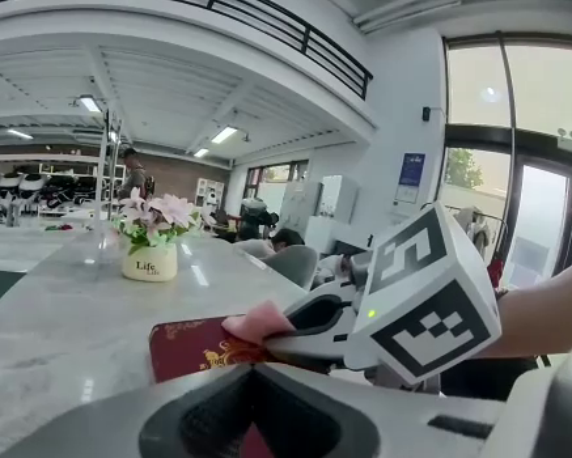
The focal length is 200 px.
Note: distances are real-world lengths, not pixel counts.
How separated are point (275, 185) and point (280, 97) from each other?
2.16 meters

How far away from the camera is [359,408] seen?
52 millimetres

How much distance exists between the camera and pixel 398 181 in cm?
272.2

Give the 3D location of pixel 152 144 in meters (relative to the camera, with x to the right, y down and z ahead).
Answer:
(-3.566, -2.531, 4.667)

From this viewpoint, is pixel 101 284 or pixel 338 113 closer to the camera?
pixel 101 284

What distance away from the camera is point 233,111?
11.176 ft

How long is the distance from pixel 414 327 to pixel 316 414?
64mm

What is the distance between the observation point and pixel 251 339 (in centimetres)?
19.2

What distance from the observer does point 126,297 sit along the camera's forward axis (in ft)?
0.86

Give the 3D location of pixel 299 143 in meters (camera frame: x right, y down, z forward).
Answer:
(0.314, -1.859, 4.294)

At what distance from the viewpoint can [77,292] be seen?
21.7cm

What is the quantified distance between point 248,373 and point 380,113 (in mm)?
3878

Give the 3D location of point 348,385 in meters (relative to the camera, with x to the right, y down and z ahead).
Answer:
(0.030, 0.065, 0.069)

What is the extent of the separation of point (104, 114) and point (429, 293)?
236.9 cm

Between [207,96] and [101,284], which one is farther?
[207,96]

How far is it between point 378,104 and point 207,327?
396.8 cm

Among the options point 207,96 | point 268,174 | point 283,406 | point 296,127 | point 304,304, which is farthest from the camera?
point 268,174

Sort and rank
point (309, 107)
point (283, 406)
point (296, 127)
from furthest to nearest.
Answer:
1. point (296, 127)
2. point (309, 107)
3. point (283, 406)

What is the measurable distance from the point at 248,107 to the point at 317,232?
243.7cm

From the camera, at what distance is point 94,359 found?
12.6 cm

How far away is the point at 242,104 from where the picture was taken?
3.13 metres

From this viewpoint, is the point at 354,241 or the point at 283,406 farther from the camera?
the point at 354,241

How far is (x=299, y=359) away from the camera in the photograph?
0.15 meters
